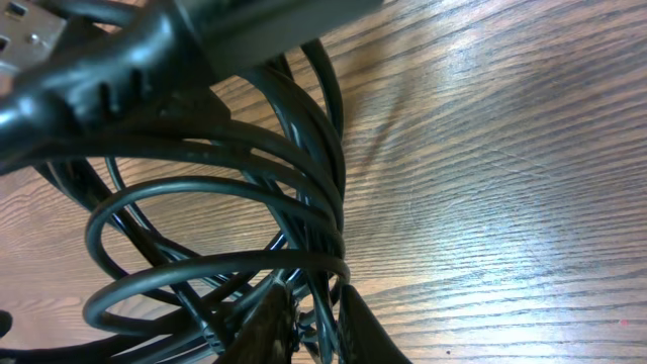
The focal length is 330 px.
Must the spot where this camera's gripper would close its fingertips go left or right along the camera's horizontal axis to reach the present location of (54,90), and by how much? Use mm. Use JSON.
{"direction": "left", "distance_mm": 46}

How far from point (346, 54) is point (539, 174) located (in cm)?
10.4

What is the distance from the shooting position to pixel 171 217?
11.01 inches

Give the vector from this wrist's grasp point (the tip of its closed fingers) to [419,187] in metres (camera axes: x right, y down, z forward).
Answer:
(0.051, -0.031, 0.076)

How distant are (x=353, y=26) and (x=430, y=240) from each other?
4.61 inches

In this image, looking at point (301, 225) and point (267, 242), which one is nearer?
point (301, 225)

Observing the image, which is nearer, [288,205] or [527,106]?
[288,205]

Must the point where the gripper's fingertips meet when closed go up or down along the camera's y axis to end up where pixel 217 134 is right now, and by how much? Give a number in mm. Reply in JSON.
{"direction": "up", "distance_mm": 46}

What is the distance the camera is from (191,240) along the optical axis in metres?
0.28

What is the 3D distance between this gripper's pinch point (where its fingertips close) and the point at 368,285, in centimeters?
12.6

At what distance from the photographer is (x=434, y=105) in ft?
0.50

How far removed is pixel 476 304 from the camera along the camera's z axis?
18.2cm

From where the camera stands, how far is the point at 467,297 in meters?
0.18

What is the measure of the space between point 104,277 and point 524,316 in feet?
1.41

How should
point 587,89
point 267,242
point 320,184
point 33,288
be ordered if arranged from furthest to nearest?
point 33,288 → point 267,242 → point 587,89 → point 320,184

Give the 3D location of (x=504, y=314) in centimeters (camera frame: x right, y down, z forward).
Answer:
(10.1, 7.3, 17.7)

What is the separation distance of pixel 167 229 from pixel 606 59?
30.8 cm

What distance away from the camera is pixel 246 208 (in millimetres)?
235

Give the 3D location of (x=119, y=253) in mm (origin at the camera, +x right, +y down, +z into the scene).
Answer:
(-203, 73, 329)

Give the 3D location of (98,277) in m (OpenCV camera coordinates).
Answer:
(-0.272, 0.119, 0.398)

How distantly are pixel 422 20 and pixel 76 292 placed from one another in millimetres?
546

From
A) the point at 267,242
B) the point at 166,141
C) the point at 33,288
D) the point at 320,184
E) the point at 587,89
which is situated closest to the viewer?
the point at 166,141

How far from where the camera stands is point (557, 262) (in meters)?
0.15

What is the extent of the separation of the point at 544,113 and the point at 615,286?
8.7 centimetres

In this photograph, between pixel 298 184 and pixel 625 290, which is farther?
pixel 625 290

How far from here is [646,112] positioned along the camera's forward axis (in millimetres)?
120

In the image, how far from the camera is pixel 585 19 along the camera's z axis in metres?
0.12
